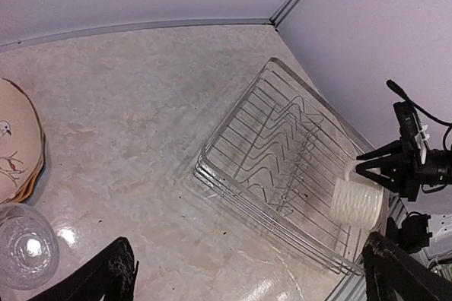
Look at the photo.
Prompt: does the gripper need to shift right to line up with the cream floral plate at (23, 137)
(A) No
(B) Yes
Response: (A) No

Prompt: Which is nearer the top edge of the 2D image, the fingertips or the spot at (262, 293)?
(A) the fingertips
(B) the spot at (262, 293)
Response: (A) the fingertips

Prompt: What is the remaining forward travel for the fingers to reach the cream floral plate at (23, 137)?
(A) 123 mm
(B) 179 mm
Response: (B) 179 mm

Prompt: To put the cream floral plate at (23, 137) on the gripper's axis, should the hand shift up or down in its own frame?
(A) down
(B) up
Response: (A) down

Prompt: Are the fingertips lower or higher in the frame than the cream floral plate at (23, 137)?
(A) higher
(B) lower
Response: (B) lower

